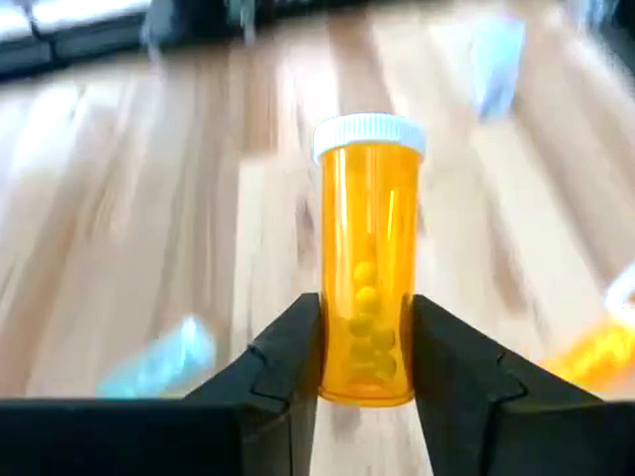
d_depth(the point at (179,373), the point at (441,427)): 16cm.
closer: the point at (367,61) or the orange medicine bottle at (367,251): The orange medicine bottle at (367,251).
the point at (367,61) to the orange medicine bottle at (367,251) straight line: 36cm.
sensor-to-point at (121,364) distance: 26cm.
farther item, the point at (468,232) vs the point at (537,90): The point at (537,90).
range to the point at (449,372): 7cm.
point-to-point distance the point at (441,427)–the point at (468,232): 21cm.
